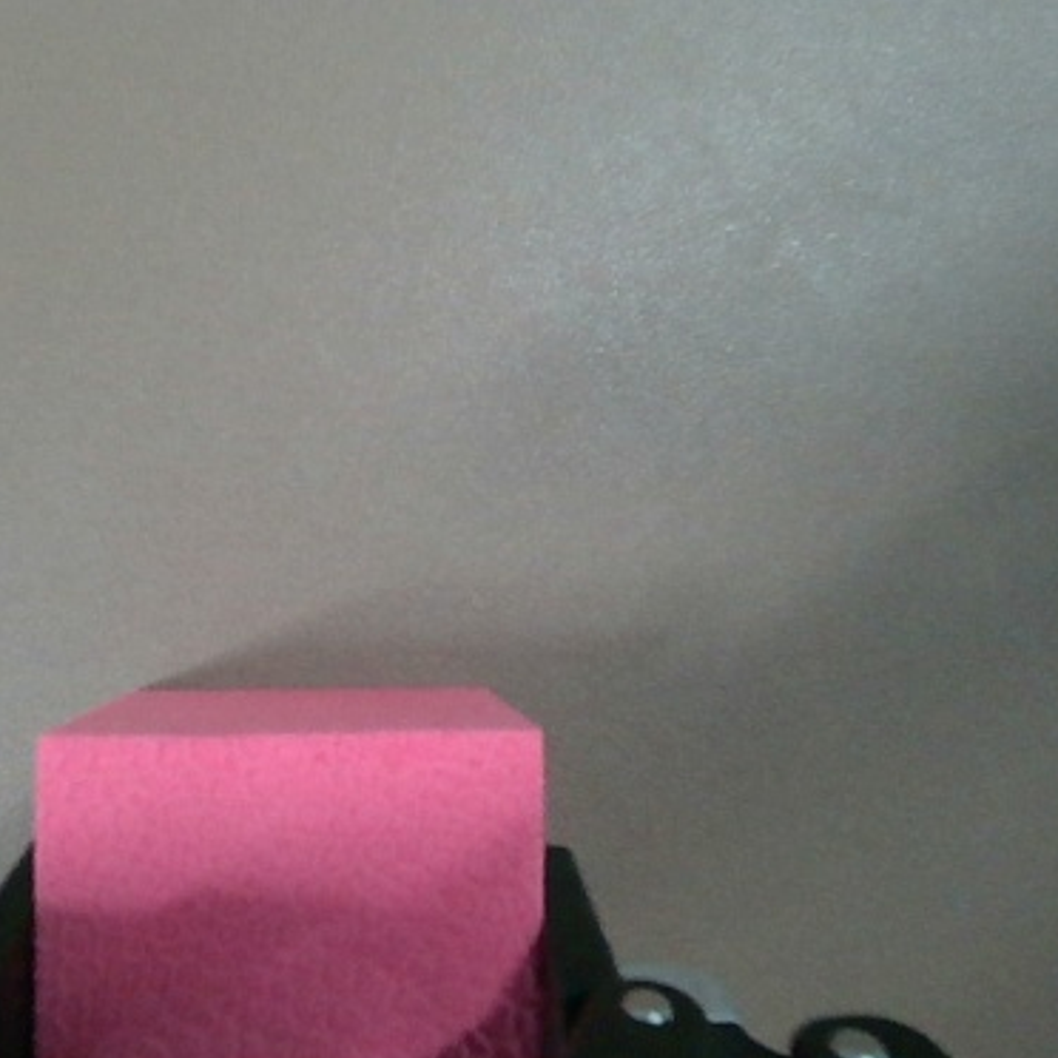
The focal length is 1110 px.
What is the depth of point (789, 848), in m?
0.189
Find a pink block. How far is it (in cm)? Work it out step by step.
Position in the image: (288, 883)
Opposite edges: (38, 934), (536, 934)
Apparent span = 536 - 38 = 498 px
True span ~ 5.9 cm
Distance = focal length * true span / apparent span = 1110 * 5.9 / 498 = 13.2 cm
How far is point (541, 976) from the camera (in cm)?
13.2
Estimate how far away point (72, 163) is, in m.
0.197
